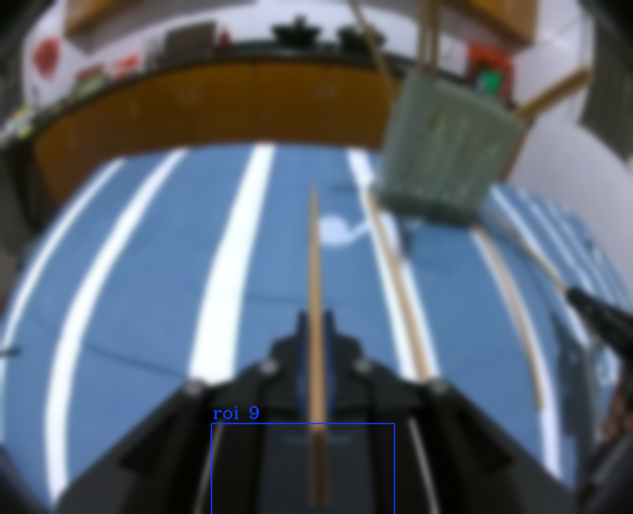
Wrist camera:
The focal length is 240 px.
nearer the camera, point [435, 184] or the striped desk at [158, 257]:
The striped desk at [158, 257]
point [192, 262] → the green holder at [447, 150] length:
24 centimetres
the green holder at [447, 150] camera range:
19 centimetres
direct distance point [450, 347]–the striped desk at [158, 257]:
24 centimetres
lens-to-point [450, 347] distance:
15 centimetres
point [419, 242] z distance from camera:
22 centimetres
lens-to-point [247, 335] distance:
15 centimetres
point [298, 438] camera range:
11 centimetres
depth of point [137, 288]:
16 centimetres
